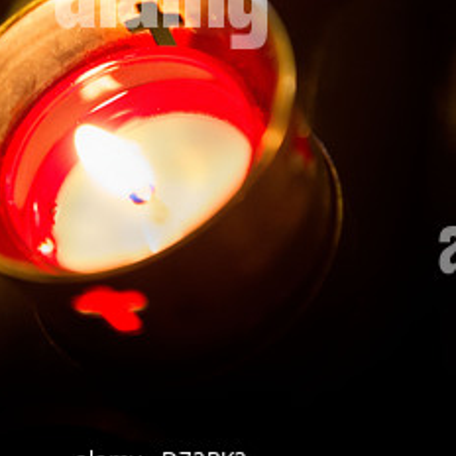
### From the camera, how far is the white candle wax @ (175, 199)? A rough figure will do. Don't use digits.
ten inches

